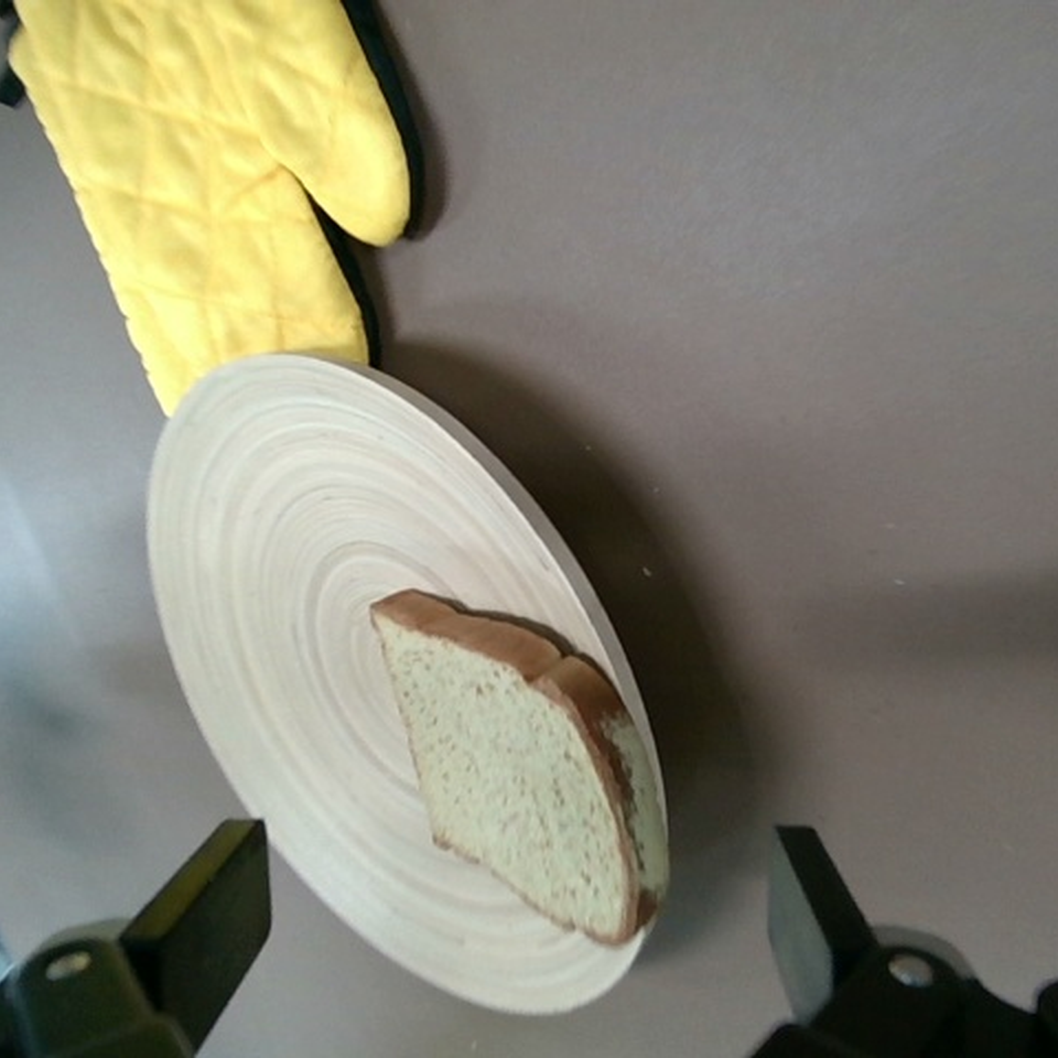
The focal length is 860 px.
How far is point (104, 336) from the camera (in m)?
0.47
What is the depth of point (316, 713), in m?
0.45
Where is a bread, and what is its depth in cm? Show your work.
Location: (525, 772)
Endpoints: (485, 612), (579, 931)
Span in pixels = √((579 - 485)² + (931 - 612)²) = 333 px
Actual span ≈ 12.1 cm
Distance from the camera = focal length · actual span / span in pixels = 860 · 12.1 / 333 = 31.2 cm
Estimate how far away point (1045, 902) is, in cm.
25.3
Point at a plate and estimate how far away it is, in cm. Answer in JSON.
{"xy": [314, 574], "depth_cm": 41.0}
